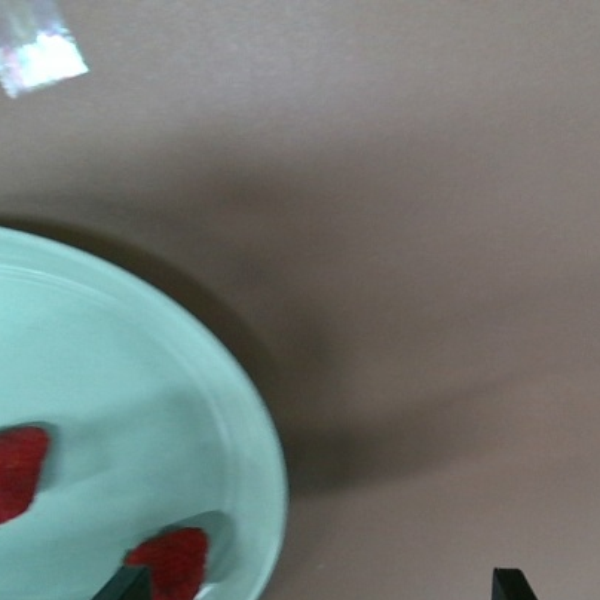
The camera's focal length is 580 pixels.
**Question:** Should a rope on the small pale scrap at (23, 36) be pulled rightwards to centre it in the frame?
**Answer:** yes

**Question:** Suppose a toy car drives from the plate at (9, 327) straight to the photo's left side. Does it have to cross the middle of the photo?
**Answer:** no

